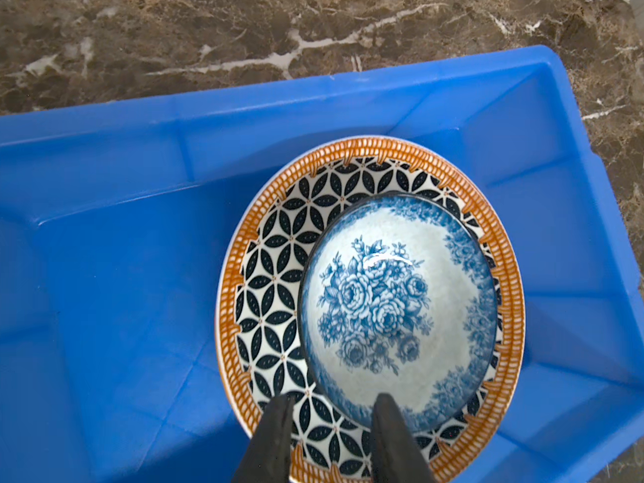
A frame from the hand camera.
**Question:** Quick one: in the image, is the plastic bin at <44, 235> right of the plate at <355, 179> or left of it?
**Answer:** Left

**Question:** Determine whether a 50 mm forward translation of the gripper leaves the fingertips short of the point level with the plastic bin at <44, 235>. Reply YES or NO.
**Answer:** YES

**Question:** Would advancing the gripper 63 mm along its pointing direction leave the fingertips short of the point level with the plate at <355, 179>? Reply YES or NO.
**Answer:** YES

